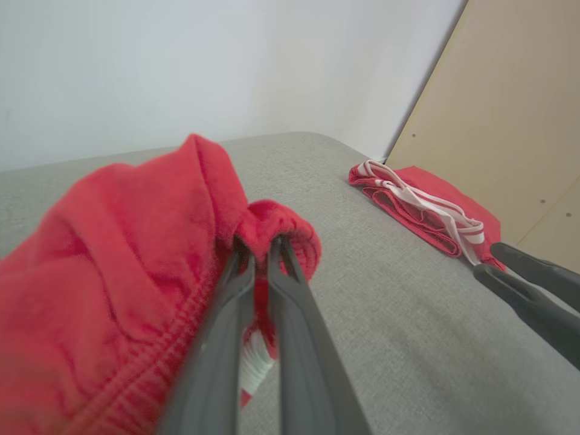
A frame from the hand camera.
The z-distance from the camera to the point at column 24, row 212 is 200 millimetres.
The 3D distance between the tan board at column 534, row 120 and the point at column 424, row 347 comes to 826 millimetres.
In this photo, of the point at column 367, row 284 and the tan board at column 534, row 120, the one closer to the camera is the point at column 367, row 284.
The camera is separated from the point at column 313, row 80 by 696 millimetres.
